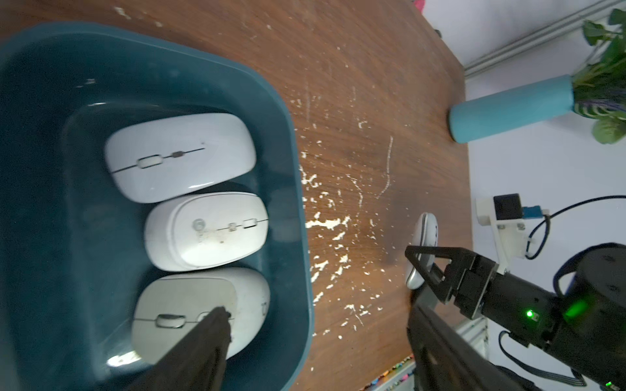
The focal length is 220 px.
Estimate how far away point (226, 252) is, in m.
0.18
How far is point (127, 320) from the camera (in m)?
0.16
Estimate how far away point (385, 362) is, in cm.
35.1
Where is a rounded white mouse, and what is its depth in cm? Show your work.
Position in the image: (203, 231)
Opposite edges: (202, 194), (210, 267)
Size in the image = √((210 - 202)² + (267 - 194)²) = 73 px
True size ≈ 5.5 cm
Depth = focal length × true size / size in the image = 220 × 5.5 / 73 = 16.6 cm
